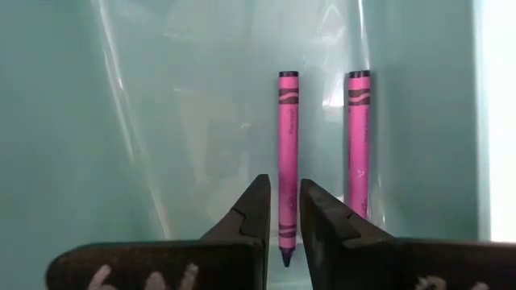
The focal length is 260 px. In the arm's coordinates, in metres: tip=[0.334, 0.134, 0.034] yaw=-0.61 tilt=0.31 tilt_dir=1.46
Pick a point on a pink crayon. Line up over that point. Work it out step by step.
Pink crayon: at (289, 76)
Going straight down, the gripper lands at: (283, 188)
Error right in the image ≈ 0.002 m
Error up in the image ≈ 0.046 m
Image right, in the arm's axes = (cos(yaw), sin(yaw)) = (cos(-0.61), sin(-0.61)) = (0.820, -0.573)
Image up, in the arm's axes = (-sin(yaw), cos(yaw)) = (0.573, 0.820)
Move = error right × image right + error up × image up = 0.002 × (0.820, -0.573) + 0.046 × (0.573, 0.820) = (0.028, 0.037) m
Target = tip + move = (0.334, 0.134) + (0.028, 0.037) = (0.362, 0.171) m
Length of the move = √(0.028² + 0.037²) = 0.046 m
Already lined up (within 0.02 m)? 0.046 ≥ 0.02, so no
